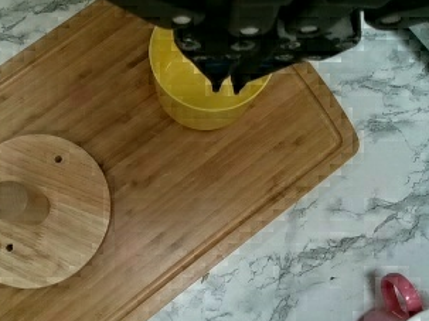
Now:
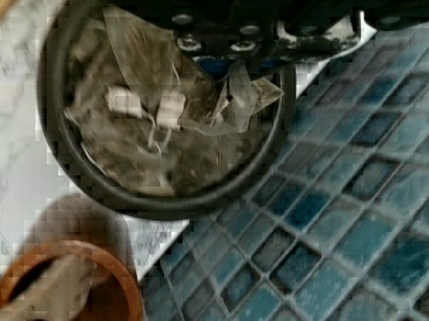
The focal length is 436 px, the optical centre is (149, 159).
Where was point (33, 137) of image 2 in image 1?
out of view
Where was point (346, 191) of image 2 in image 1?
out of view
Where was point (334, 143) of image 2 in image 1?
out of view
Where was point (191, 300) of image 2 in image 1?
out of view
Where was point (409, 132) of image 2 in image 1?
out of view
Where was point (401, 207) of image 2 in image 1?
out of view
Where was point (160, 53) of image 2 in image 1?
out of view
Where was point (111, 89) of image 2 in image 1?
out of view
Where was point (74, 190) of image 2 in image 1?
out of view
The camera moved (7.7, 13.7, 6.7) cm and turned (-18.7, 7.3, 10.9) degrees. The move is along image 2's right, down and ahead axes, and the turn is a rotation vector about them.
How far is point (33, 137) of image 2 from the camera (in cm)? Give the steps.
Match in image 1: out of view, so can't triangulate
Depth ≈ 39.2 cm
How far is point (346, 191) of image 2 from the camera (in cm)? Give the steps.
Match in image 1: out of view, so can't triangulate
Depth ≈ 26.5 cm
